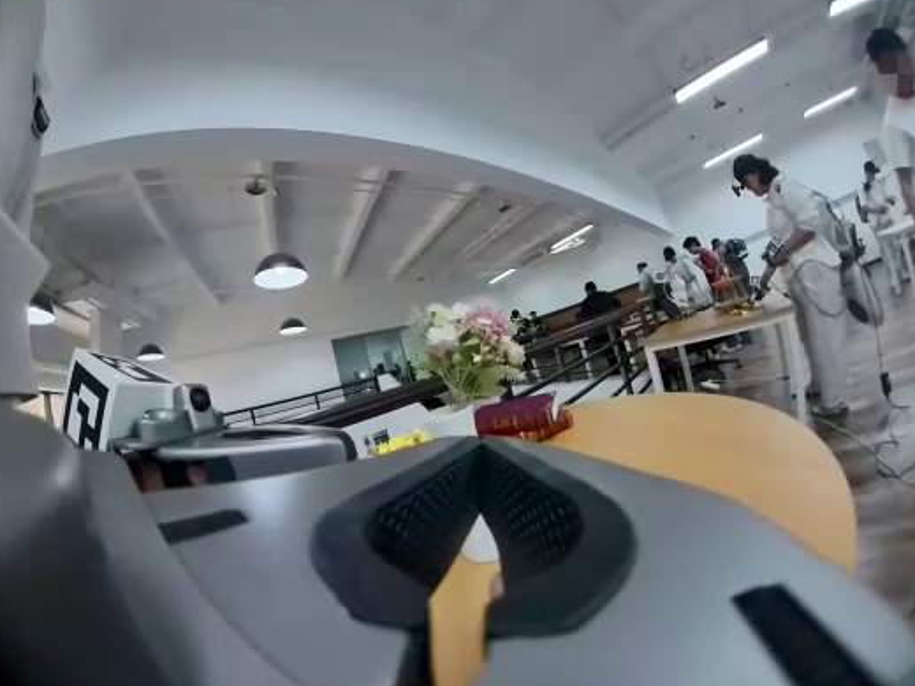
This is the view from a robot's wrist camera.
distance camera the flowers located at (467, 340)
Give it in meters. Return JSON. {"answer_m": 0.35}
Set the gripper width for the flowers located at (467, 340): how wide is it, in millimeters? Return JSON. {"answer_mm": 136}
